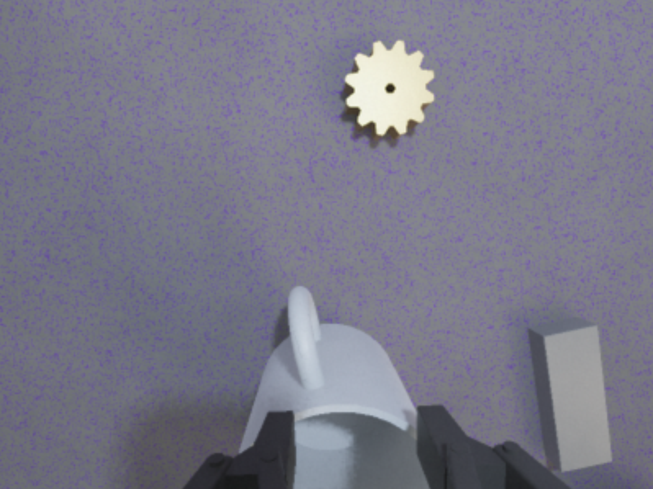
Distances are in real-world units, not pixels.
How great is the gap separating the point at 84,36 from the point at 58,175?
80 millimetres

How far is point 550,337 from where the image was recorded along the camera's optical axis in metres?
0.24

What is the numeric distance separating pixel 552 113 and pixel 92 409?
0.34 meters

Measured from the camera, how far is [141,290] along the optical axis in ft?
0.81

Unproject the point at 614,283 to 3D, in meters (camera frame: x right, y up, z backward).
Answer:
(0.187, -0.026, -0.257)

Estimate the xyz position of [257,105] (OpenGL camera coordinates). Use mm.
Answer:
(-41, 81, -240)

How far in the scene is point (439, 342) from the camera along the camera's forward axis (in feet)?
0.84

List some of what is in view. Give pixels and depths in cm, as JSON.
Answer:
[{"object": "block", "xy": [570, 393], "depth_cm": 24.2}, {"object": "mug", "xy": [346, 450], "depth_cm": 25.3}, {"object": "gear", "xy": [395, 80], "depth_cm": 22.3}]

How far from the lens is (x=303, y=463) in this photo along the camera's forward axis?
0.775 feet

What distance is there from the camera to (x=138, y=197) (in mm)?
242

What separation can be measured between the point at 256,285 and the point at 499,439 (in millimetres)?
195

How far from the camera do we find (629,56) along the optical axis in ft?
0.80

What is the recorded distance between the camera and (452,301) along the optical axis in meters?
0.25

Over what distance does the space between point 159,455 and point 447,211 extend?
0.25m

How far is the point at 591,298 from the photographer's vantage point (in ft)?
0.84
